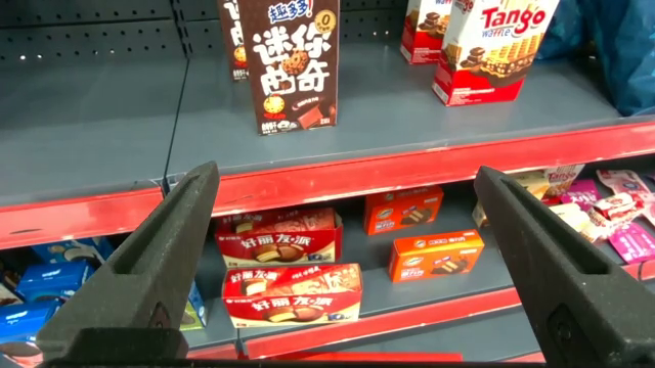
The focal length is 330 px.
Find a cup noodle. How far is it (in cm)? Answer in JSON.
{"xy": [496, 27], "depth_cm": 36.8}
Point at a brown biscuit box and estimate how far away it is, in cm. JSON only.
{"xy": [290, 26], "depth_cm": 31.0}
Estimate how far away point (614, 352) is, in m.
0.064
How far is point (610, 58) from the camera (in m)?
0.410
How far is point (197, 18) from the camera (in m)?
0.498
